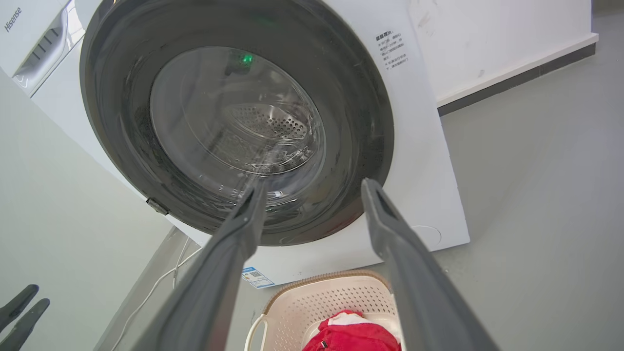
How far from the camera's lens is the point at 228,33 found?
11.64 inches

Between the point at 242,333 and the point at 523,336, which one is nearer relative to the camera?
the point at 523,336

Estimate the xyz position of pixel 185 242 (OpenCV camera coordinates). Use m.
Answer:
(-0.679, 0.383, 1.312)

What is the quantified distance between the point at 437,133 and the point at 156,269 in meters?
1.464

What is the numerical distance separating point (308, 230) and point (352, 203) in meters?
0.118

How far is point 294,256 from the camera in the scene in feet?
2.044

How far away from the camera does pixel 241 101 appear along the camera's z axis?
1.350 feet

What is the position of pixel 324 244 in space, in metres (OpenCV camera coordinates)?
(0.036, 0.175, 0.581)

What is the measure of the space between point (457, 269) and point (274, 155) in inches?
19.00

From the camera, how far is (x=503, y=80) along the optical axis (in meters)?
0.841

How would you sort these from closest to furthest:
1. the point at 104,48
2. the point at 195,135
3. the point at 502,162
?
the point at 104,48 → the point at 195,135 → the point at 502,162

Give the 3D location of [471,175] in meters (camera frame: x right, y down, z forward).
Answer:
(0.478, 0.008, 0.695)

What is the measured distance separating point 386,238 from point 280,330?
1.910ft

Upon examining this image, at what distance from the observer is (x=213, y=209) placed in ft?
1.658

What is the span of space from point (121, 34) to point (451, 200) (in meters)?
0.594

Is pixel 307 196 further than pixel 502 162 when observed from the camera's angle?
No

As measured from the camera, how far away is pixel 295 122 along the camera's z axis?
0.429 meters

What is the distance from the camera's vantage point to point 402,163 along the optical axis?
1.362ft

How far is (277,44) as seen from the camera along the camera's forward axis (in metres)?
0.292

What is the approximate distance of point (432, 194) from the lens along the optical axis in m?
0.458

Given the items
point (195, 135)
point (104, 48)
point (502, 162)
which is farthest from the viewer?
point (502, 162)

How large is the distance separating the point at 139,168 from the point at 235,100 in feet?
0.731
